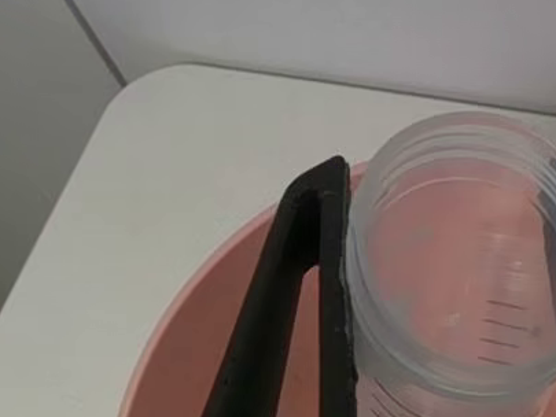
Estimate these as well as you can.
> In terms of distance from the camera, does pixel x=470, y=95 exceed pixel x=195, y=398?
yep
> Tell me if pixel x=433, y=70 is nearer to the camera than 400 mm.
yep
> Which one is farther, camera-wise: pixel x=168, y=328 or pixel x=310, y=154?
pixel x=310, y=154
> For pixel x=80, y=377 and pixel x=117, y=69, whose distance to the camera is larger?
pixel x=117, y=69
